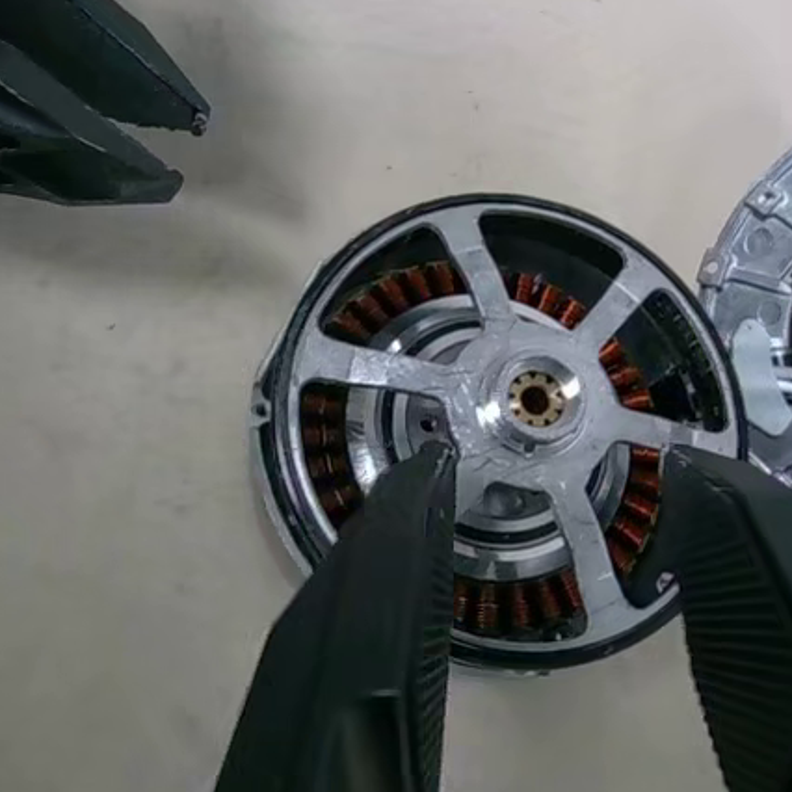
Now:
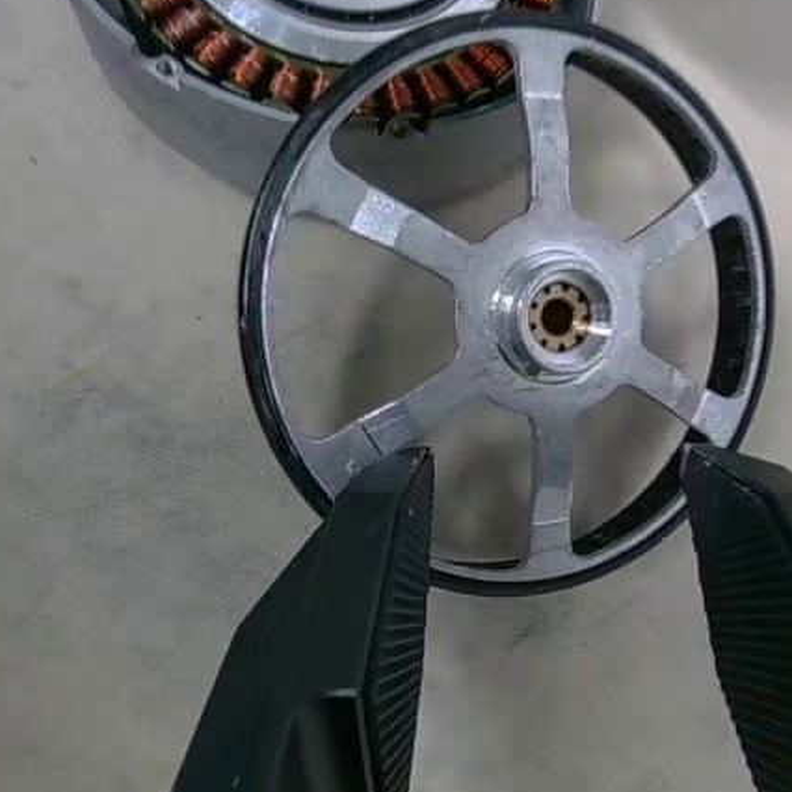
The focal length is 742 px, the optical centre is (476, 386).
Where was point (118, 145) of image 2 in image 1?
[255, 579]
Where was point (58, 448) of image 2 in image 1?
out of view
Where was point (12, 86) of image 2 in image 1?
[175, 512]
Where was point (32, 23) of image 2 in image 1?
[202, 450]
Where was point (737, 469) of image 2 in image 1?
on the gripper
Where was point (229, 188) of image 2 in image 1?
hidden
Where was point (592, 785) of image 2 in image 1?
out of view
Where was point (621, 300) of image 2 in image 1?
moved
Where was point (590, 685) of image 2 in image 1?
out of view
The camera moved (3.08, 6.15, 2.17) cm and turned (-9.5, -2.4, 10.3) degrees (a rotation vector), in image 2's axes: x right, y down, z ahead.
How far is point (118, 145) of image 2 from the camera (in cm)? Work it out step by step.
In image 1: (255, 579)
Lens distortion: small
With the camera's turn undone = (255, 579) rotated by (9.5, 2.4, -10.3) degrees = (320, 483)
Disparity in y = 483 − 145 = 338 px
Pixels from centre = 483 − 386 = 97 px
Depth = (focal length × move down − pixels from centre × move ahead) ÷ disparity = (742 × 6.15 − 97 × 2.17) ÷ 338 = (4563.3 − 210.49) ÷ 338 = 4352.81 ÷ 338 = 12.9 cm
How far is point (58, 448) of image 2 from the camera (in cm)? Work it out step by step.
In image 1: out of view, so can't triangulate
Depth ≈ 11.3 cm
